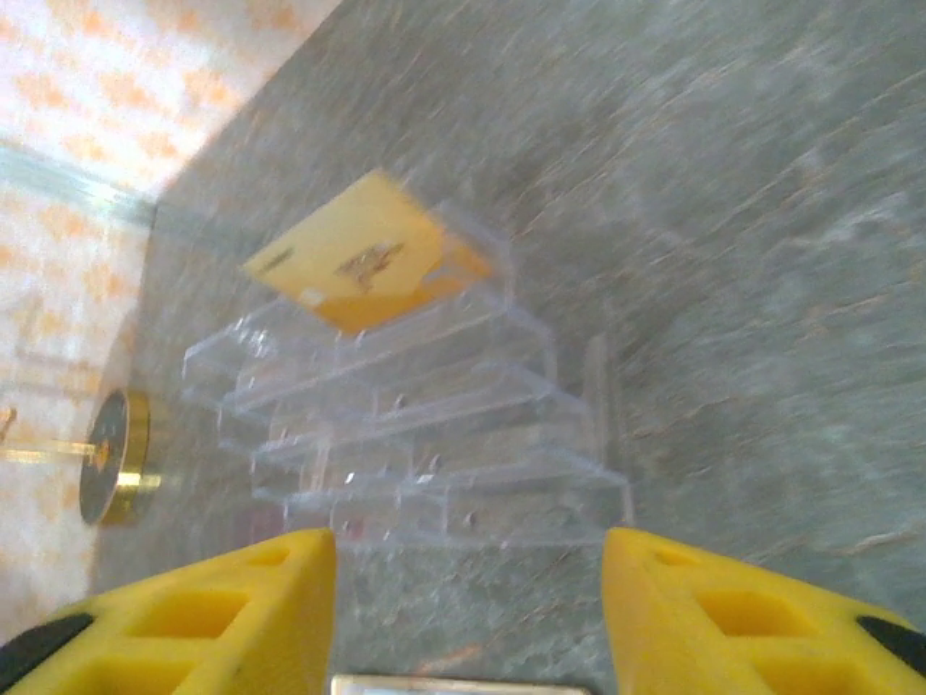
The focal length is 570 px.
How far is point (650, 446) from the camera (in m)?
0.215
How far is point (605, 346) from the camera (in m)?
0.238
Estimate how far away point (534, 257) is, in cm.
27.7
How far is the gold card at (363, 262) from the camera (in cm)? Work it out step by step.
Real span ≈ 4.9 cm
Edge pixels: (323, 206), (401, 314)
Span in pixels = √((401 - 323)² + (314 - 206)²) = 133 px
Distance = focal length × real span / span in pixels = 570 × 4.9 / 133 = 21.0 cm
